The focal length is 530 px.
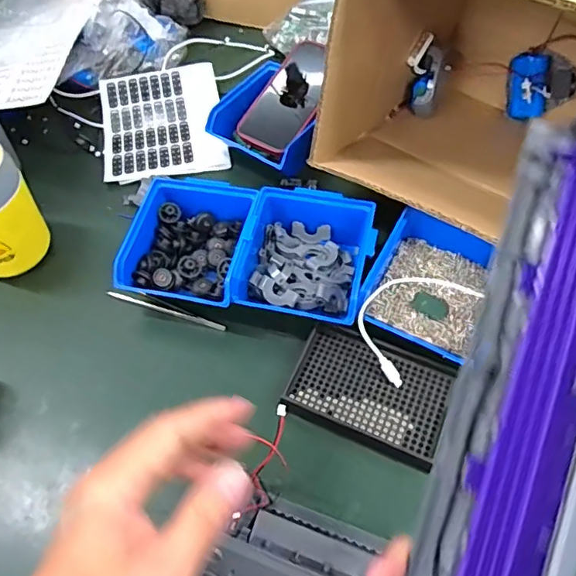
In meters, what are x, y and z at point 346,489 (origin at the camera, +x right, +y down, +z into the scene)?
(0.047, 0.165, 0.438)

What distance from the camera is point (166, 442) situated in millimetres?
271

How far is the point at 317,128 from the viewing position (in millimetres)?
526

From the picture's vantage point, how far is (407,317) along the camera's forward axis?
515 millimetres

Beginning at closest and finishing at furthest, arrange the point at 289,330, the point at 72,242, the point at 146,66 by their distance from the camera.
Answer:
the point at 289,330 → the point at 72,242 → the point at 146,66

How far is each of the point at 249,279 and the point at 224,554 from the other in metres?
0.258

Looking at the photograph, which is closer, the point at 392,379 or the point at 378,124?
the point at 392,379

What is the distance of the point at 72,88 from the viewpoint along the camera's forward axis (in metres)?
0.714

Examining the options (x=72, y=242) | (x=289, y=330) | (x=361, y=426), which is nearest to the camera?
(x=361, y=426)

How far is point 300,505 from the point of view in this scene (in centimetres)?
42.9

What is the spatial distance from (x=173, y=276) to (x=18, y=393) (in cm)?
19.0

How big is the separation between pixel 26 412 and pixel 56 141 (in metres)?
0.391

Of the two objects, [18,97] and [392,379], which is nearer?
[392,379]

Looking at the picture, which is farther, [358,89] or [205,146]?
[205,146]

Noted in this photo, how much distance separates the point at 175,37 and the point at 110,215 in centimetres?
32.8

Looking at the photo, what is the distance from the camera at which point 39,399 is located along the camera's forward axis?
0.484 metres

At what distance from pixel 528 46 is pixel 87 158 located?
55.1cm

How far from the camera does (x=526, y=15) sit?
633mm

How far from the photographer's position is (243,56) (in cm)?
77.8

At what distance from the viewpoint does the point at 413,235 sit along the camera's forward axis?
0.545 metres

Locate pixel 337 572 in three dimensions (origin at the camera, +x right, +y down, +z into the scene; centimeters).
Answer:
(3.0, 18.1, 33.9)

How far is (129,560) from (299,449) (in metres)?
0.226

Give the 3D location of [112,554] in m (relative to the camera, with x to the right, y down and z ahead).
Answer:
(-0.082, 0.125, 0.240)
